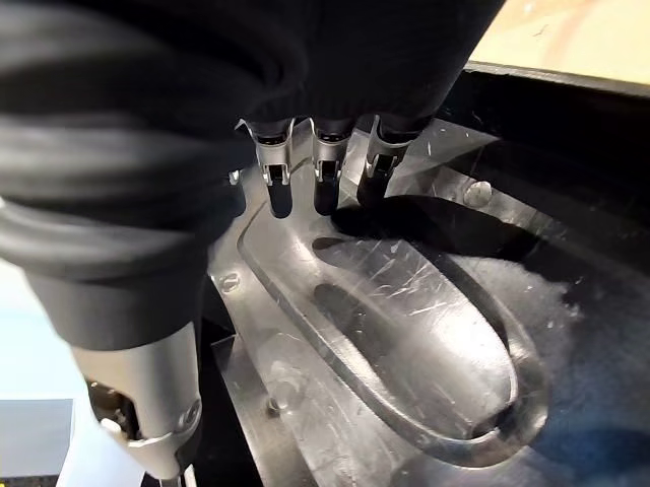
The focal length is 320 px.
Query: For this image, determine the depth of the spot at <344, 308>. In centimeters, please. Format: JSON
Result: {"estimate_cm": 14.5}
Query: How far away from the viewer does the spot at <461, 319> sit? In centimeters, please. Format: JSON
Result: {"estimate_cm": 12.3}
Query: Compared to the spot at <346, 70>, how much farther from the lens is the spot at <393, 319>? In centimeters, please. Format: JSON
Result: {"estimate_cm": 6.5}
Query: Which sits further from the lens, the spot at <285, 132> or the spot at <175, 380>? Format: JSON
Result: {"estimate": "spot at <285, 132>"}
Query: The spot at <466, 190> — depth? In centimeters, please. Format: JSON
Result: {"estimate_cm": 14.2}
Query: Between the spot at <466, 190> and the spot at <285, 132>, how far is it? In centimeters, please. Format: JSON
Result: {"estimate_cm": 8.3}
